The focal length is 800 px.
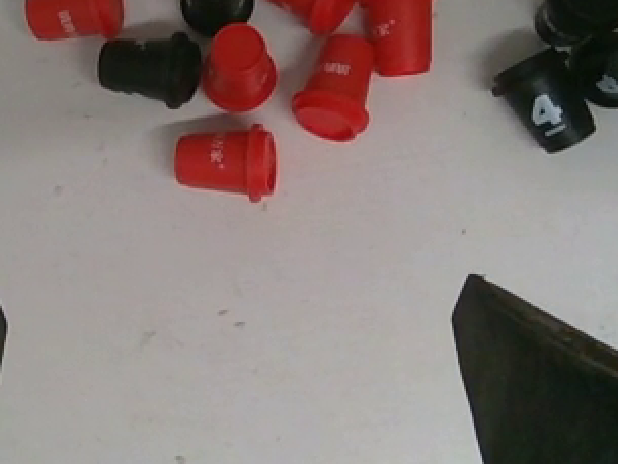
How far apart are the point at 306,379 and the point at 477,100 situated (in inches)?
6.21

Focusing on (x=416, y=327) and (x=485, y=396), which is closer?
(x=485, y=396)

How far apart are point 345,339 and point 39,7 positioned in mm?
215

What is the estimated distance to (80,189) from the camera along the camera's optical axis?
1.243 feet

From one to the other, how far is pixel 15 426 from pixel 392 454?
17.6cm

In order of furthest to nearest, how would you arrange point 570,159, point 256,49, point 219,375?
point 570,159
point 219,375
point 256,49

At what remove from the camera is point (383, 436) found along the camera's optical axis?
14.99 inches

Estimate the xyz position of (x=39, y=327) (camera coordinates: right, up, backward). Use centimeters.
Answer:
(-12.9, -4.6, -37.1)

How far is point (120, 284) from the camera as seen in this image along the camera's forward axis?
37.6 centimetres

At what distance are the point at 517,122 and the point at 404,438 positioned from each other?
0.522 ft

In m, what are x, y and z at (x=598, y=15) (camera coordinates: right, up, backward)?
(0.126, 0.096, -0.368)

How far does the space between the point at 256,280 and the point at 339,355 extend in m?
0.052

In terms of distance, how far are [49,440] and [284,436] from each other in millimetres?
110

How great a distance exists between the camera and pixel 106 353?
0.373 m

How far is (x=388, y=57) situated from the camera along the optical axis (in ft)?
1.240

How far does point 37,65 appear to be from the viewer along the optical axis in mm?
383

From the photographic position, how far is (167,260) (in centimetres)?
37.9

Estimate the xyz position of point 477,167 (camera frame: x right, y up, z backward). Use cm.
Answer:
(7.9, 3.2, -39.7)

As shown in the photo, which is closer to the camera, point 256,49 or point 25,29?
point 256,49

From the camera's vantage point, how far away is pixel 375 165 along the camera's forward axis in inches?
15.47

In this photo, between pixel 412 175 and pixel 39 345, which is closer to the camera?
pixel 39 345

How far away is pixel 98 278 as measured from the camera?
0.376m

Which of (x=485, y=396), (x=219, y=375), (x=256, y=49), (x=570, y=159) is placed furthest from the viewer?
(x=570, y=159)
